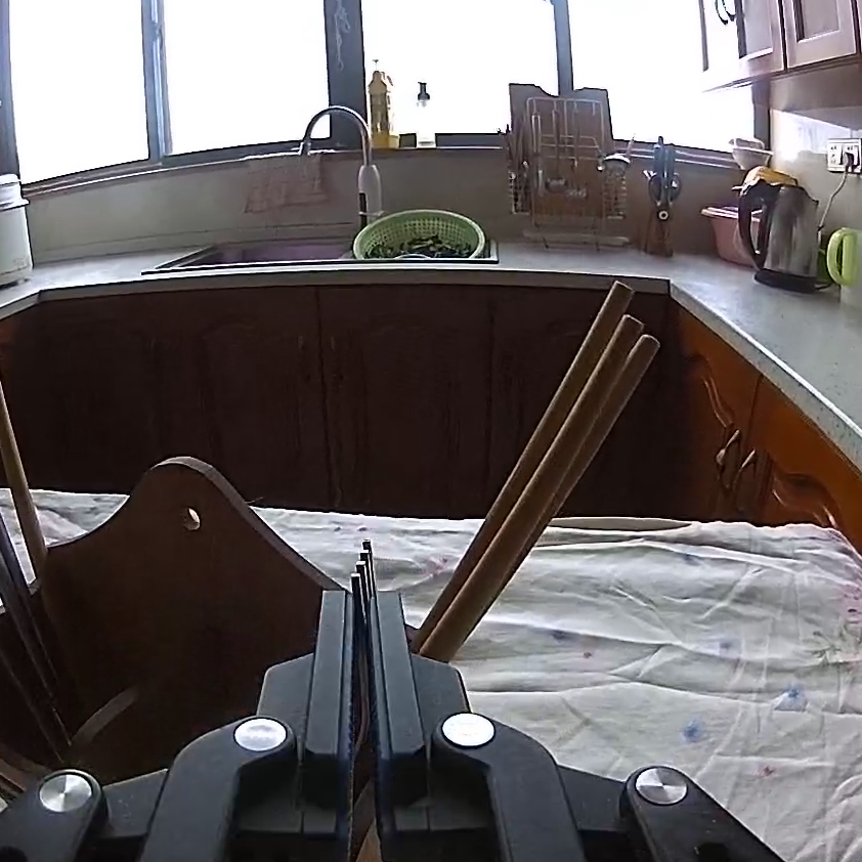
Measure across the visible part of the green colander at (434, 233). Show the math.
True size ~ 31.0 cm
Edge pixels: (356, 235), (484, 233)
Size in pixels = sqrt((484 - 356)**2 + (235 - 233)**2) = 128 px
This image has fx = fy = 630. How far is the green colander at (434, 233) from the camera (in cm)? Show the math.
Distance from the camera = focal length * true size / size in pixels = 630 * 31.0 / 128 = 152.6 cm
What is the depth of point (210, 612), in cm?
17.5
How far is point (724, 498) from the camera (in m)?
0.813
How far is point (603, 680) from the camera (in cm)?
30.9
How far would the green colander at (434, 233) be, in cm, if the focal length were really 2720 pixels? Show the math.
Distance from the camera = focal length * true size / size in pixels = 2720 * 31.0 / 128 = 658.8 cm
